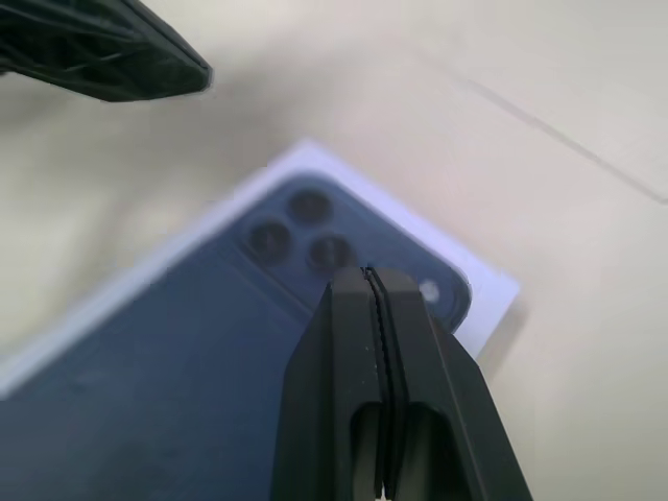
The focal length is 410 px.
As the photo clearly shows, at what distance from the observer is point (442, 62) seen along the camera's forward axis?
21.4cm

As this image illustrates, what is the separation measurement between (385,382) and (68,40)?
0.368 feet

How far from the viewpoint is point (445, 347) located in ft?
0.224

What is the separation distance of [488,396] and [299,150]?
119mm

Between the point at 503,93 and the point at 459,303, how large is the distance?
0.432 ft

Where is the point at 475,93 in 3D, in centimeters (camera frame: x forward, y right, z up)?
(20.2, 7.3, 7.8)

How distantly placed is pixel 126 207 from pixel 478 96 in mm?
167

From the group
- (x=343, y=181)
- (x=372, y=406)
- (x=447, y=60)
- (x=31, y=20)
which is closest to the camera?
(x=372, y=406)

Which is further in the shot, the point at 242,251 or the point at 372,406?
the point at 242,251

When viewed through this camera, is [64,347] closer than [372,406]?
No

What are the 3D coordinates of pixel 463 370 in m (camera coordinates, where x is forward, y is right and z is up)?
(0.065, 0.021, -0.019)

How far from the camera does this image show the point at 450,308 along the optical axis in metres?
0.117

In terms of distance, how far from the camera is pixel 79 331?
0.110 m

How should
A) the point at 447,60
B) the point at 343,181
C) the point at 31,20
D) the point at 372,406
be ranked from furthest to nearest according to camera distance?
1. the point at 447,60
2. the point at 343,181
3. the point at 31,20
4. the point at 372,406

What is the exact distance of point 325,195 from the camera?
0.139m

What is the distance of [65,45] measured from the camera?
104 mm

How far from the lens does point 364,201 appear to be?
139 millimetres

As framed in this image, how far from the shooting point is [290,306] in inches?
4.54

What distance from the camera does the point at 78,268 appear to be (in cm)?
13.9

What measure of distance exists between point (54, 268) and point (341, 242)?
98 mm

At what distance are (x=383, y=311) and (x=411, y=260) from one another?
5.6 cm

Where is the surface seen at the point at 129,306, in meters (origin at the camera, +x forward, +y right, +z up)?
(0.113, -0.055, -0.016)

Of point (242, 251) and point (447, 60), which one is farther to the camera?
point (447, 60)
